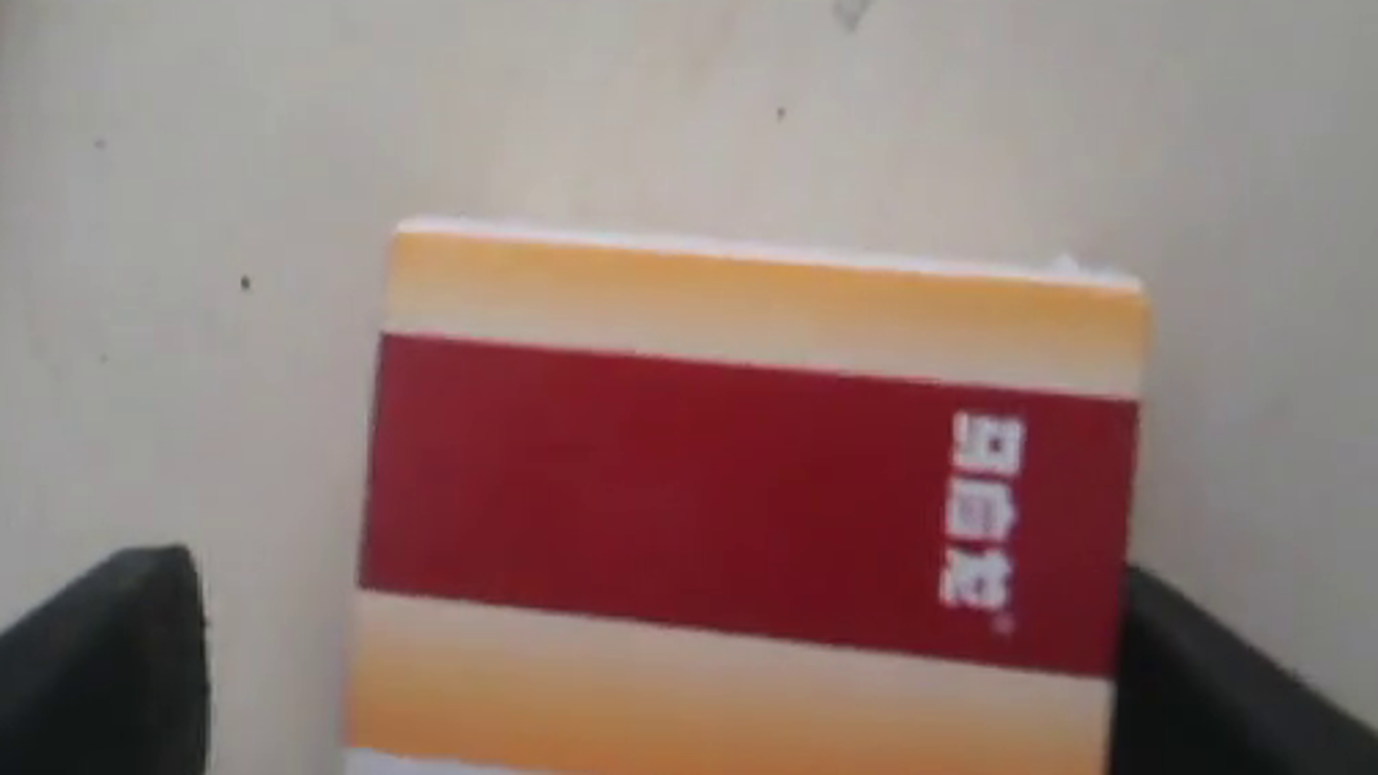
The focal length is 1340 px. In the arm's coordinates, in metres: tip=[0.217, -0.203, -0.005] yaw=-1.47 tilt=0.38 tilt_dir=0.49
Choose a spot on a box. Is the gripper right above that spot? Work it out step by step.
Box: pixel (746, 603)
Going straight down, the gripper lands at: (649, 651)
Offset right in the picture ~ 0.010 m
Offset up in the picture ~ 0.010 m
Picture right, in the arm's axes = (cos(yaw), sin(yaw)) = (cos(-1.47), sin(-1.47)) = (0.101, -0.995)
Picture up, in the arm's axes = (-sin(yaw), cos(yaw)) = (0.995, 0.101)
Move = offset right * picture right + offset up * picture up = 0.010 * (0.101, -0.995) + 0.010 * (0.995, 0.101) = (0.011, -0.009) m
New position = tip + move = (0.217, -0.203) + (0.011, -0.009) = (0.228, -0.212) m
Length of the move = sqrt(0.011**2 + (-0.009)**2) = 0.014 m
Lined up (within 0.02 m)? 0.014 < 0.02, so yes
